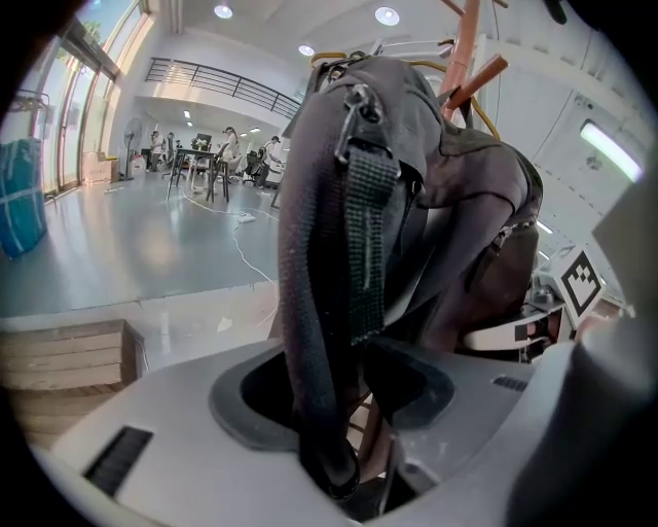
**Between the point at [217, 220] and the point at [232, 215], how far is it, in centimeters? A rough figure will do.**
about 29 centimeters

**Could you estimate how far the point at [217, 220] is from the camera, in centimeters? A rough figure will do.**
about 155 centimeters

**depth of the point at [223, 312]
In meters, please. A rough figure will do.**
about 0.85 meters

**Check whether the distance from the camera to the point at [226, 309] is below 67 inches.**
yes

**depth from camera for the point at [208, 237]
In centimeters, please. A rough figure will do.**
about 121 centimeters

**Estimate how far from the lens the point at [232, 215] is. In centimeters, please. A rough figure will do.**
about 180 centimeters

